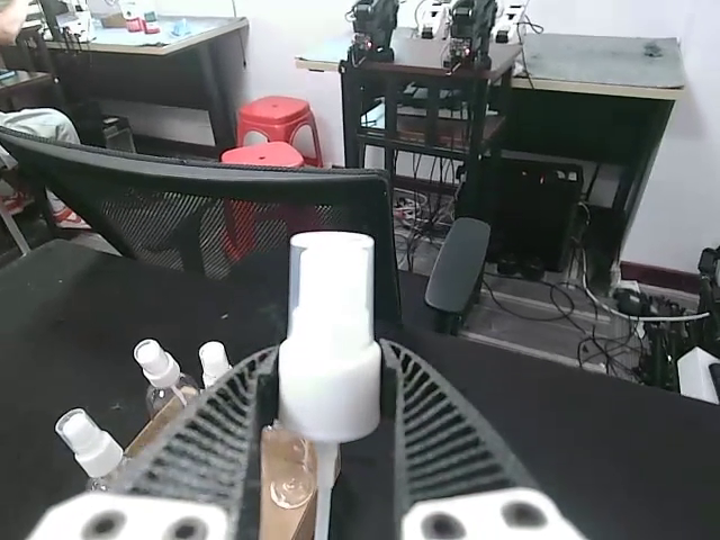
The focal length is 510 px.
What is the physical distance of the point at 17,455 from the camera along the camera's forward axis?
448mm

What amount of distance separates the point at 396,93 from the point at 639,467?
928mm

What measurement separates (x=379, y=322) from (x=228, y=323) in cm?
16.7

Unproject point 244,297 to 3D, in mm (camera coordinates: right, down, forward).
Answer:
(-127, 38, 596)

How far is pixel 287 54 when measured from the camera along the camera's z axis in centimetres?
189.1

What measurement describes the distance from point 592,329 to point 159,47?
1.557 m

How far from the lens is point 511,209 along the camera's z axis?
4.957 ft

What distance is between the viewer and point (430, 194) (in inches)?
70.85

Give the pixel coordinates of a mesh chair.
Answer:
(192,203)

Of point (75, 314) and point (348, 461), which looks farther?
point (75, 314)

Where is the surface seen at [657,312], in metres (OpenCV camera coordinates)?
(0.771, 0.119, 1.296)

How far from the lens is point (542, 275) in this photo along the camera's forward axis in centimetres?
153.9

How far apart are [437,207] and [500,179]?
0.361m

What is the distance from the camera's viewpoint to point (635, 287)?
1.420m

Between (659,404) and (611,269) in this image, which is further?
(611,269)

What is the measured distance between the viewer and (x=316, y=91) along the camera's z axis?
1923 millimetres

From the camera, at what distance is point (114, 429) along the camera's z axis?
46.6 centimetres

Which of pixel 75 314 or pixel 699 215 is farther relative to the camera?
pixel 699 215
